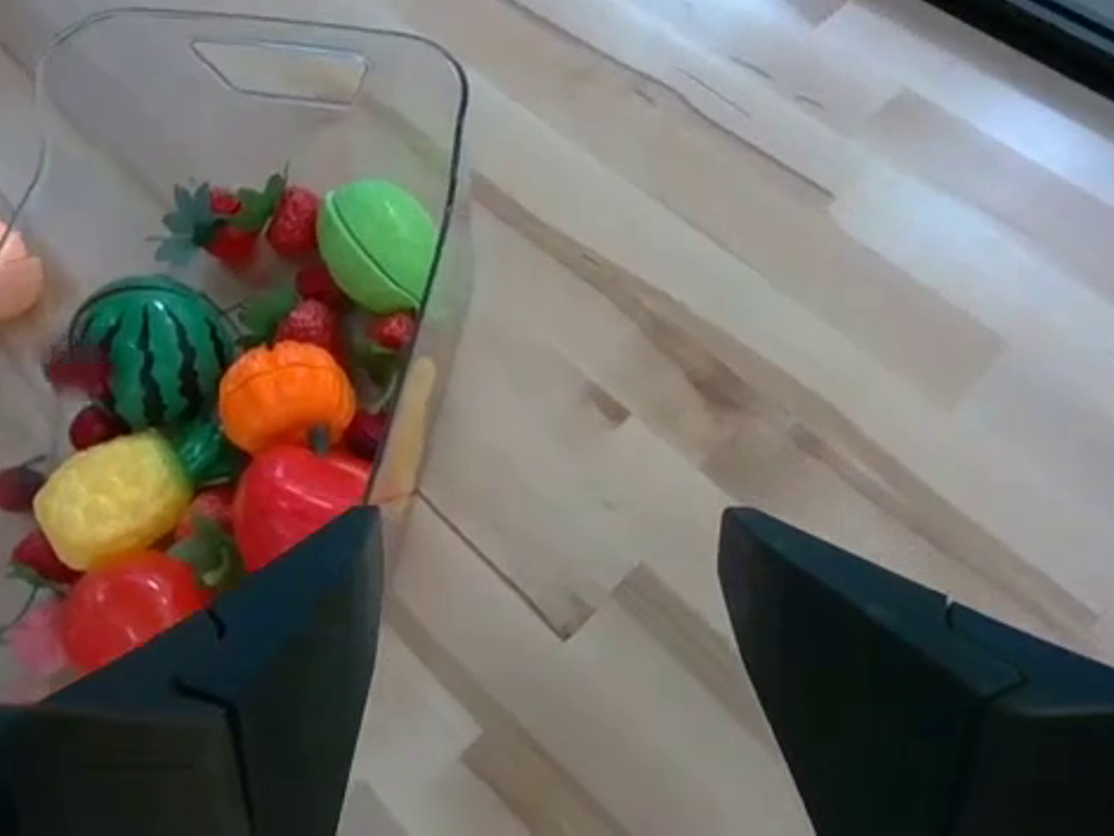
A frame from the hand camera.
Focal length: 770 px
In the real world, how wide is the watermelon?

4.7 cm, roughly.

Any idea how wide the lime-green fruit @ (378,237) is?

Somewhere near 4.9 cm.

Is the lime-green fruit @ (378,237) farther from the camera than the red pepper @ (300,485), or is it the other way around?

The lime-green fruit, by depth.

